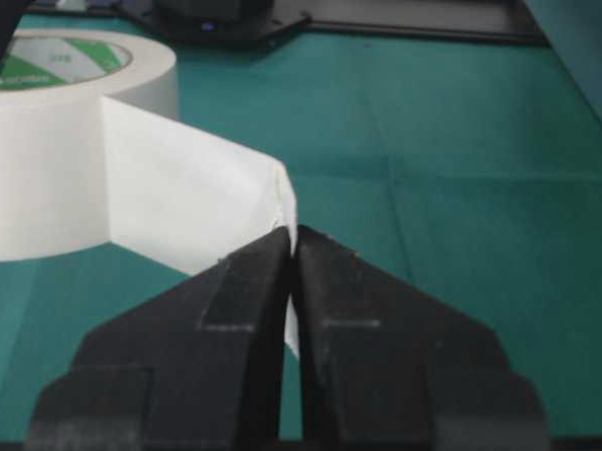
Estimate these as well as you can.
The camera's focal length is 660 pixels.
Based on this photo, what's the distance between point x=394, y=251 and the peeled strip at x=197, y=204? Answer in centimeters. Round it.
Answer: about 30 centimeters
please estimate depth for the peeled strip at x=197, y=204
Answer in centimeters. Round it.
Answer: about 18 centimeters
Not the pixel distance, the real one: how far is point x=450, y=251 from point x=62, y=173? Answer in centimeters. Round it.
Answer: about 33 centimeters
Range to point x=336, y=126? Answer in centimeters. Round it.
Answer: about 57 centimeters
